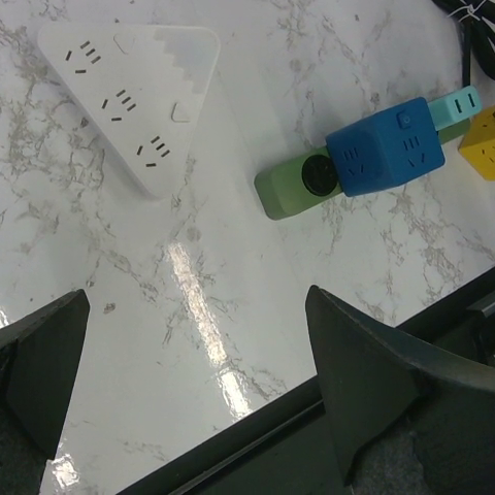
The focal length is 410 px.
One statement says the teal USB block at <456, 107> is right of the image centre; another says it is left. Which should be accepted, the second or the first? The first
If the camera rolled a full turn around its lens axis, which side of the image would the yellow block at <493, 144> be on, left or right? Right
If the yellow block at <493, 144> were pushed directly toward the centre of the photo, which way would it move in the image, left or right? Left
